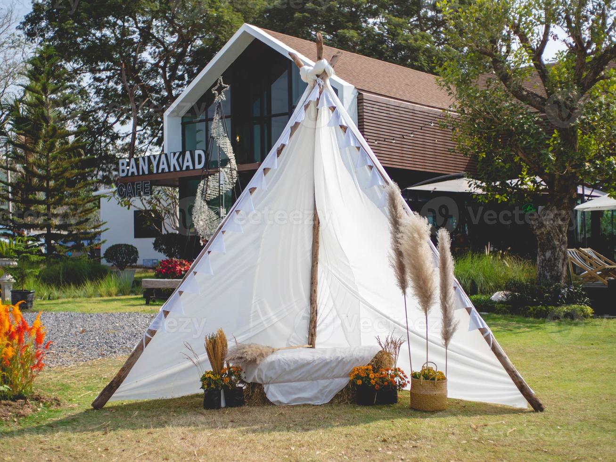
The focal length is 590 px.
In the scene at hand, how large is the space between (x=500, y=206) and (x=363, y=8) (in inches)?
537

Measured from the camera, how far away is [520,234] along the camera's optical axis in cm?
1734

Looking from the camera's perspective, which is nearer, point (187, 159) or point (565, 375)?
point (565, 375)

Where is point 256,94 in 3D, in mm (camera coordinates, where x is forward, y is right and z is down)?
(19281, -1686, -4421)

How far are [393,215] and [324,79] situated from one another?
72.8 inches

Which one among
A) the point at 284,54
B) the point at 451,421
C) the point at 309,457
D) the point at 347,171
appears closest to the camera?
the point at 309,457

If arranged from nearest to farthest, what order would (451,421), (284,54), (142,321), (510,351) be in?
(451,421)
(510,351)
(142,321)
(284,54)

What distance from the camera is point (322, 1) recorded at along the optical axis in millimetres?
26578

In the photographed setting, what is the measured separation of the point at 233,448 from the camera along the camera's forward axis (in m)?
4.21

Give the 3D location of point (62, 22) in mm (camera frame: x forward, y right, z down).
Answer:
(24734, -10222, -8698)

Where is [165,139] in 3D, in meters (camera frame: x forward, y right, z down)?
(20.70, -4.97, -3.18)

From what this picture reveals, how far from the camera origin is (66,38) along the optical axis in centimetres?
2483

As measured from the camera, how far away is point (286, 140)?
18.9ft

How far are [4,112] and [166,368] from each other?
22.6 m

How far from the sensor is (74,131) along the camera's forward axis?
20.5 m

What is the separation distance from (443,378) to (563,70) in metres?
8.34

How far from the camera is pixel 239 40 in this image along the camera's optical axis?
61.1 feet

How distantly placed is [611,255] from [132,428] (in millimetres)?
16371

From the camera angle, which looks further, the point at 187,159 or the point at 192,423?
the point at 187,159

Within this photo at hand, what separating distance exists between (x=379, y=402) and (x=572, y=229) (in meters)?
14.5

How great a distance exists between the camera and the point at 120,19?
2541cm

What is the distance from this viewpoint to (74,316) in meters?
11.7

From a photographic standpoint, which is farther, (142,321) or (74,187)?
(74,187)
